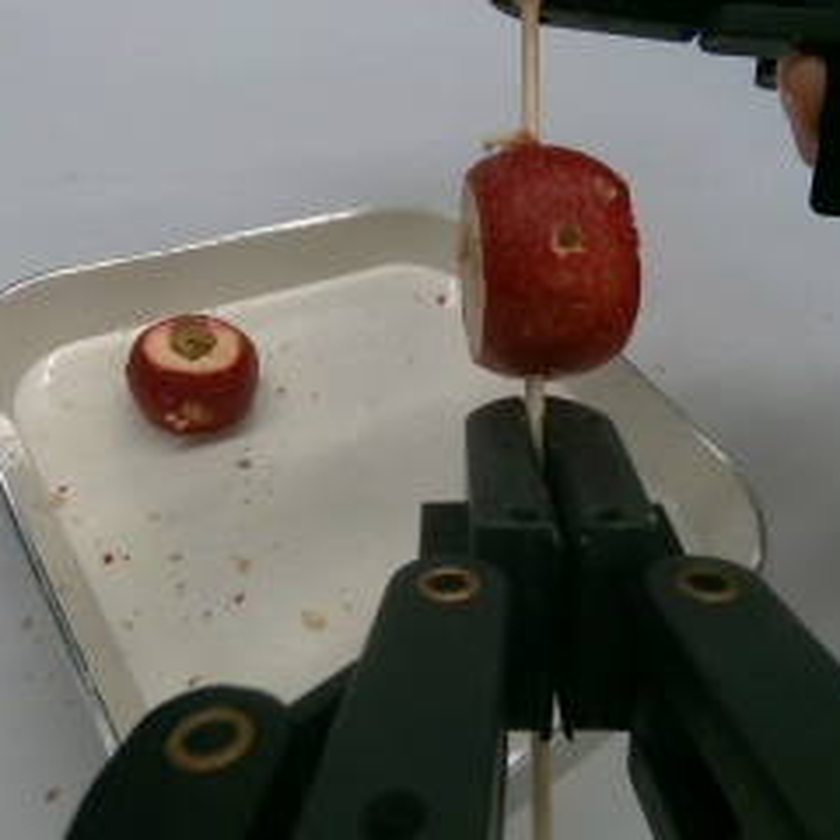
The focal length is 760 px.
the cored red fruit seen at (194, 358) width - 2.8 centimetres
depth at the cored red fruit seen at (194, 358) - 17.3 centimetres
